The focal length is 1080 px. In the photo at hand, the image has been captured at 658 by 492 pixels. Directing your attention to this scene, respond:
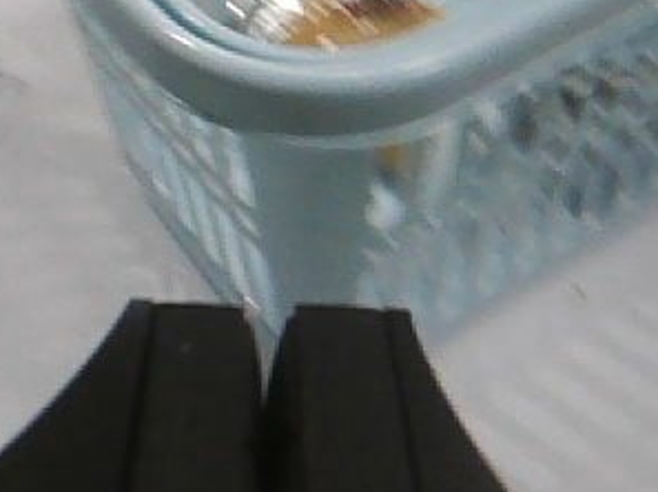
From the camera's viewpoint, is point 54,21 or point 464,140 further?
point 54,21

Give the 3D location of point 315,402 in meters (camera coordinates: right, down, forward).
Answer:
(-0.001, 0.014, 0.097)

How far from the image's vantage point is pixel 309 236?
336 mm

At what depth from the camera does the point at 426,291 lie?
395mm

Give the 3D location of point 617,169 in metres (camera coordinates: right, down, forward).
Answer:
(0.110, -0.030, 0.422)

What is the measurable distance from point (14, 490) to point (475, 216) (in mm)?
302

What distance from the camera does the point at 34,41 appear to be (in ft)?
1.816

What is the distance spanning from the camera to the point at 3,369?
427 millimetres

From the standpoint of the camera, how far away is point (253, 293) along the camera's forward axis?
40.1cm

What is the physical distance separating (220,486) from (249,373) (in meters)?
0.017

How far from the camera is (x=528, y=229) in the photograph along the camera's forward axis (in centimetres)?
41.0

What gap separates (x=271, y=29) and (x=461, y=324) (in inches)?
5.96

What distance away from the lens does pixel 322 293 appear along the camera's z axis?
1.187 ft

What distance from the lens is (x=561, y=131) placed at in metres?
0.368

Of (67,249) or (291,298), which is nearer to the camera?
(291,298)

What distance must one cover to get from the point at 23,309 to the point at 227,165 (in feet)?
0.490

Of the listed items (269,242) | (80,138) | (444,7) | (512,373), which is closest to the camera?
(269,242)

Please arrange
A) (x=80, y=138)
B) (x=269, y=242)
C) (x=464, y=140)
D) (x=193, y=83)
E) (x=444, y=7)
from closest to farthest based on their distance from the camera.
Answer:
(x=193, y=83), (x=464, y=140), (x=269, y=242), (x=80, y=138), (x=444, y=7)

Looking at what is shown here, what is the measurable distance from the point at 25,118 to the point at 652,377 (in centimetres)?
30.4

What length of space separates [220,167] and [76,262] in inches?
5.47

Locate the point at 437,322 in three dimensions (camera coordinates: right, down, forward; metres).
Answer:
(0.041, 0.029, 0.420)

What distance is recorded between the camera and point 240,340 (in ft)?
0.358

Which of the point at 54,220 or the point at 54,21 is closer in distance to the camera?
the point at 54,220
